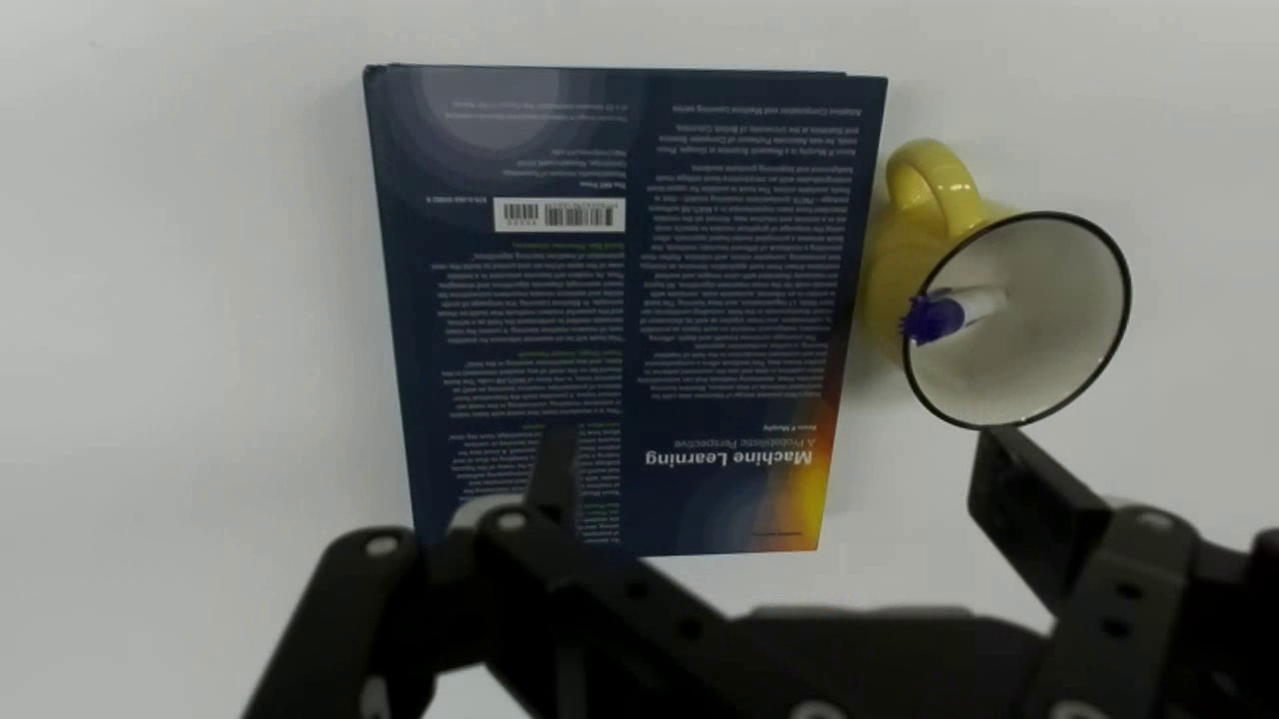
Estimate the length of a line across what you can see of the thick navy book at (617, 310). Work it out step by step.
Actual size ≈ 20.5 cm
Endpoints: (390, 307), (850, 315)
Size in pixels = √((850 − 390)² + (315 − 307)²) = 460 px
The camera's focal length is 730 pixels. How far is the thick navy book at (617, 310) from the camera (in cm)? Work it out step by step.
Depth = focal length × actual size ÷ size in pixels = 730 × 20.5 ÷ 460 = 32.5 cm
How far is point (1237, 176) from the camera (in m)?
0.372
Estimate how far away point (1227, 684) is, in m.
0.115
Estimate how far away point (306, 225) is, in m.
0.338
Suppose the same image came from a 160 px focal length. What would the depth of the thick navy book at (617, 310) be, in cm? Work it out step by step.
Depth = focal length × actual size ÷ size in pixels = 160 × 20.5 ÷ 460 = 7.1 cm
